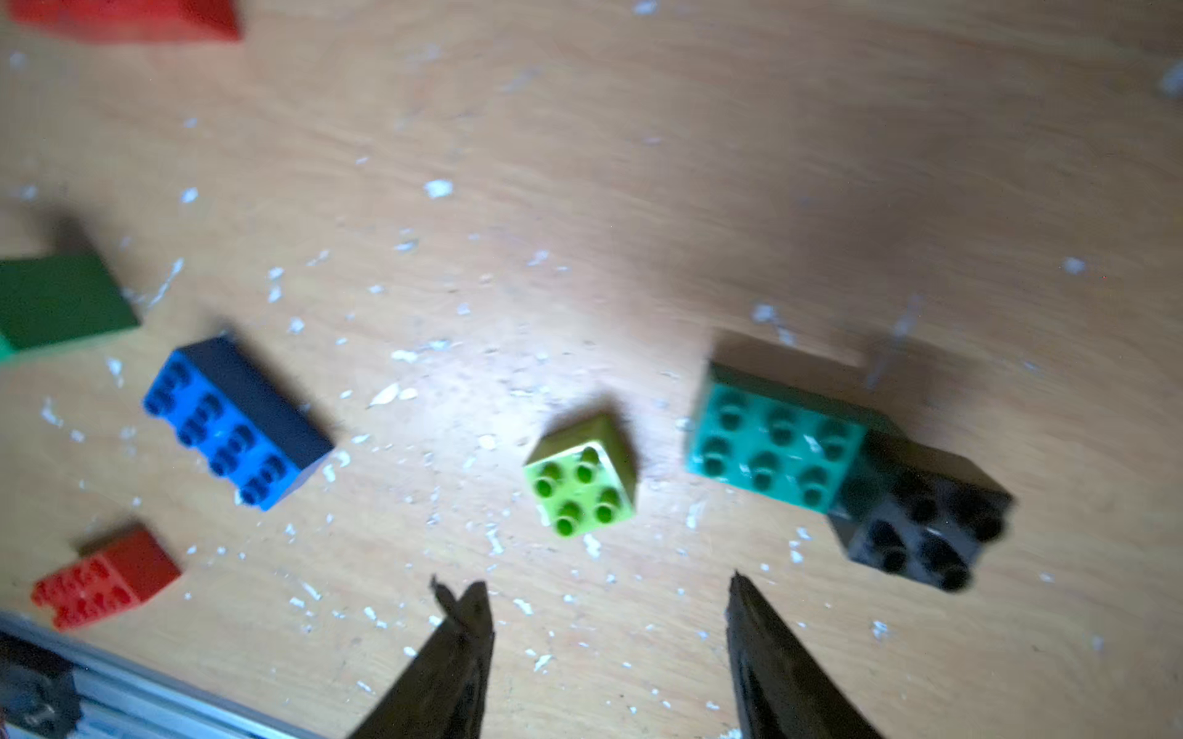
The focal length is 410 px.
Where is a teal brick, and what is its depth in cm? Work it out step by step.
Location: (778, 437)
Endpoints: (695, 416), (852, 462)
Size in pixels = √((852 − 695)² + (462 − 416)²) = 164 px
Physical size ≈ 4.9 cm
Distance from the camera = focal length × physical size / size in pixels = 410 × 4.9 / 164 = 12.3 cm
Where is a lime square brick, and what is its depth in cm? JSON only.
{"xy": [581, 473], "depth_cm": 14.3}
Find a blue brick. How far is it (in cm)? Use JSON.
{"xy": [228, 414], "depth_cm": 16.2}
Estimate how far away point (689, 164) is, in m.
0.127
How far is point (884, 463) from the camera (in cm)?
11.4
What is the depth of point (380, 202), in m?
0.146
